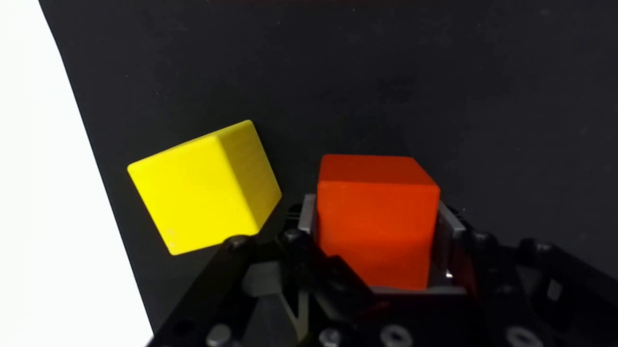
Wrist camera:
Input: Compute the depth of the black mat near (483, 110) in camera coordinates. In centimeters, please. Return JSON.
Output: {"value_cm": 18.5}
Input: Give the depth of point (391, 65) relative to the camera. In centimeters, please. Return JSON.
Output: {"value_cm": 18.6}
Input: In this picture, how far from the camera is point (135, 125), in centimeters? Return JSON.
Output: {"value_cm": 21.9}
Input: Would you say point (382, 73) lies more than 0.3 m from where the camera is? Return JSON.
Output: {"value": false}
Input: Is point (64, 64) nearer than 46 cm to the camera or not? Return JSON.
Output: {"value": true}
